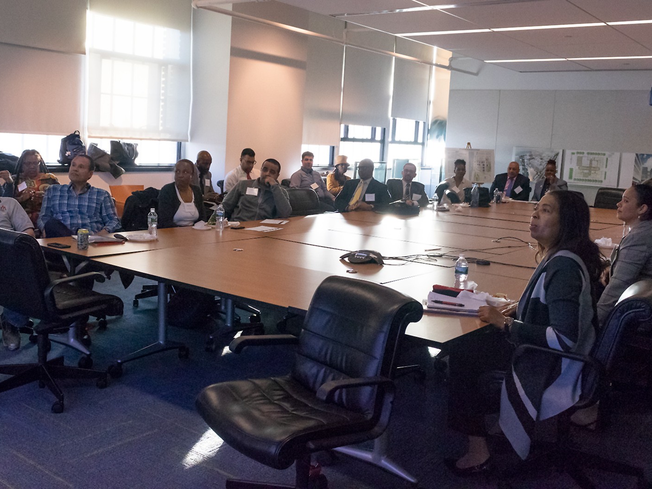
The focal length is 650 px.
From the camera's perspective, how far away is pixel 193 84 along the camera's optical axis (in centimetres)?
876

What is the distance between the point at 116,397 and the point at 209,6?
522 centimetres

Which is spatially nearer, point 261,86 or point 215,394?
point 215,394

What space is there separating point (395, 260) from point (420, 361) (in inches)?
24.9

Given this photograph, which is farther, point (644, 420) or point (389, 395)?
point (644, 420)

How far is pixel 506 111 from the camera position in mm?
13517

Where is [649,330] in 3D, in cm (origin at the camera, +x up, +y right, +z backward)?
(-45, 168, -338)

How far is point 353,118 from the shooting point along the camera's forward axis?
444 inches

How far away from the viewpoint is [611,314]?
235 centimetres

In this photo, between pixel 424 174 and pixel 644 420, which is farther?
pixel 424 174

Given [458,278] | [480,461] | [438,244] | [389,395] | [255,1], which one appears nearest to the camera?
[389,395]

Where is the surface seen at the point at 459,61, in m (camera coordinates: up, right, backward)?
(3.92, 2.86, -13.94)

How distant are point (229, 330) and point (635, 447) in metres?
2.39

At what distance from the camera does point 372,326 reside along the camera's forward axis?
7.22 ft

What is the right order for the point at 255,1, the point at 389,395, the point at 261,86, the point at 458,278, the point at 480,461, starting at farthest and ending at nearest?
the point at 261,86 > the point at 255,1 > the point at 458,278 > the point at 480,461 > the point at 389,395

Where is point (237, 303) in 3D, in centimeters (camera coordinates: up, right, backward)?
(-42, -62, -458)

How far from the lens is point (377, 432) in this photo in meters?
2.14

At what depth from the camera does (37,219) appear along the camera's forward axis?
5494 mm

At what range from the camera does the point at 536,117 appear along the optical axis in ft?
43.4

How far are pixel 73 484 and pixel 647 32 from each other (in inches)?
317

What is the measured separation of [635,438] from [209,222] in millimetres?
3446

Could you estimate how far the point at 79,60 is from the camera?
7.39 m

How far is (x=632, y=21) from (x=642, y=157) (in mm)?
5815
